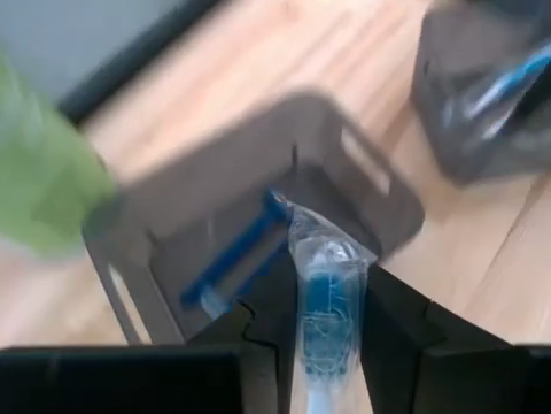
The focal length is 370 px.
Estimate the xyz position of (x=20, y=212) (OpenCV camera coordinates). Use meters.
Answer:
(-0.170, 0.004, 0.253)

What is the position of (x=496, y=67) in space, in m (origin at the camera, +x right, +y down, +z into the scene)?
(0.217, -0.137, 0.355)

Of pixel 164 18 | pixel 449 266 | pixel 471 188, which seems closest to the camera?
pixel 449 266

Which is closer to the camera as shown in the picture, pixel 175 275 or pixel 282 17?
pixel 175 275

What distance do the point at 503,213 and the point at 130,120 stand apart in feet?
1.188

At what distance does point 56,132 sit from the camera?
0.845 feet

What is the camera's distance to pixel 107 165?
14.29 inches

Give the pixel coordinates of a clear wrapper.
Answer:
[320,270]

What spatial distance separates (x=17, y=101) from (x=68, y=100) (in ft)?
0.566

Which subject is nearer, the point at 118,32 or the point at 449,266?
the point at 449,266

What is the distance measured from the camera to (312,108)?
0.285 metres

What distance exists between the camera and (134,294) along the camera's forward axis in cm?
26.0

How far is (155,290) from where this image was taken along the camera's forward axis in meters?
0.303

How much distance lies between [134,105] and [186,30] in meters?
0.111

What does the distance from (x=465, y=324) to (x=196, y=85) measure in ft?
1.249

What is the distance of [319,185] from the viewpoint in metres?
0.332

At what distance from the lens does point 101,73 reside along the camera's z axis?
0.391 meters

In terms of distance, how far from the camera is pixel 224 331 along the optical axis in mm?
65
